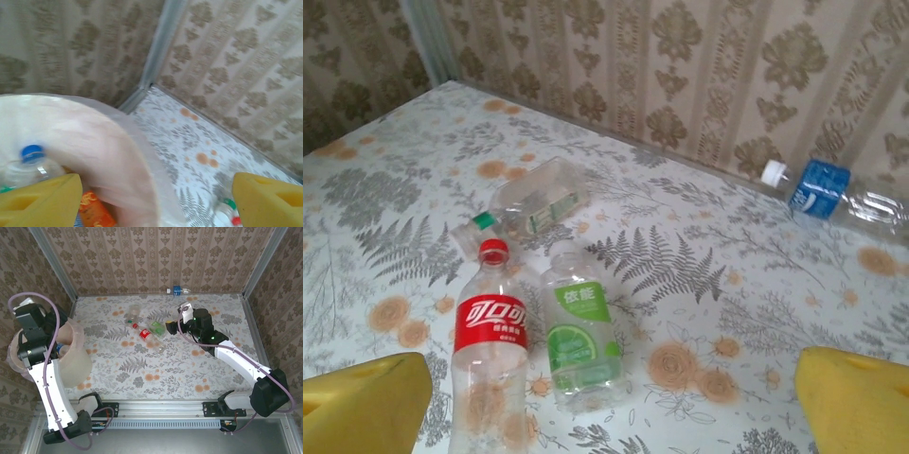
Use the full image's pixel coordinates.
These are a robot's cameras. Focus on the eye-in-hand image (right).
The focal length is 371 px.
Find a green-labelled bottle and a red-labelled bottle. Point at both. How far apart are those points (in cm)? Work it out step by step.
Green-labelled bottle: pixel (582, 336), depth ≈ 29.8 cm
Red-labelled bottle: pixel (493, 350), depth ≈ 29.4 cm
Gap in the image plane ≈ 7.2 cm
Depth gap = 29.8 - 29.4 = 0.4 cm
Distance = sqrt(gap in the image plane^2 + depth gap^2) = sqrt(7.2^2 + 0.4^2) = 7.2 cm
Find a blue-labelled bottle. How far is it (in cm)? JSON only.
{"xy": [828, 192], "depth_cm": 41.0}
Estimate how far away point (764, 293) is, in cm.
38.5
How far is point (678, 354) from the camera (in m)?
0.344
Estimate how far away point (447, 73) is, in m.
0.750
